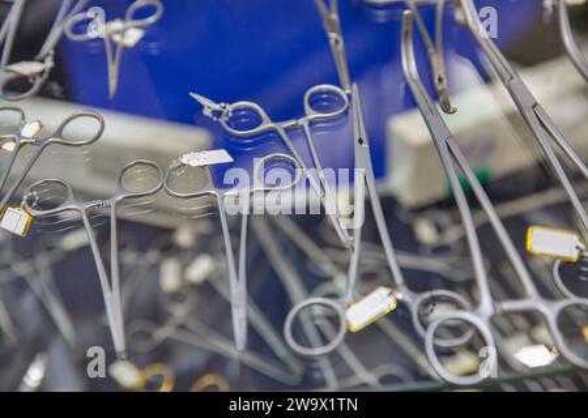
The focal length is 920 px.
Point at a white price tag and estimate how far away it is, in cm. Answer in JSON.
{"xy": [207, 158], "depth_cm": 54.2}
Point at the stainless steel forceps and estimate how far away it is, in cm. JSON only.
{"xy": [67, 201], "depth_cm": 52.4}
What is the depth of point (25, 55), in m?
0.612
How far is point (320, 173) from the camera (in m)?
0.531
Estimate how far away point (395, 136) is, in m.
0.551
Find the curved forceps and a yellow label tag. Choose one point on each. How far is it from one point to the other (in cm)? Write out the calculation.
Curved forceps: at (354, 261), depth ≈ 49.3 cm
Yellow label tag: at (554, 243), depth ≈ 49.2 cm
Offset in the image plane ≈ 10.7 cm
Depth offset = 49.3 - 49.2 = 0.1 cm
Distance = √(offset in the image plane² + depth offset²) = √(10.7² + 0.1²) = 10.7 cm
